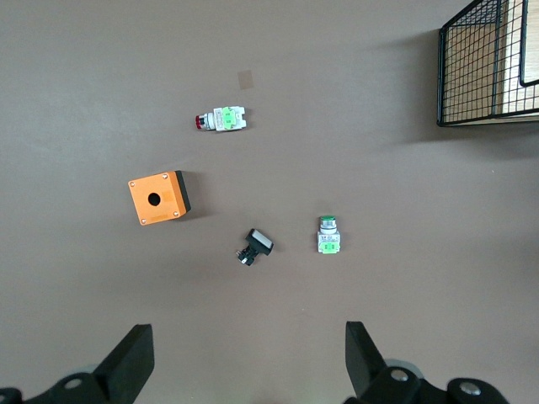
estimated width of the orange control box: 8.9 centimeters
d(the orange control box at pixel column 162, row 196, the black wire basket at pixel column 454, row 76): 50.4 centimeters
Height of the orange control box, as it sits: 6.6 centimeters
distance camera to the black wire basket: 51.2 centimeters
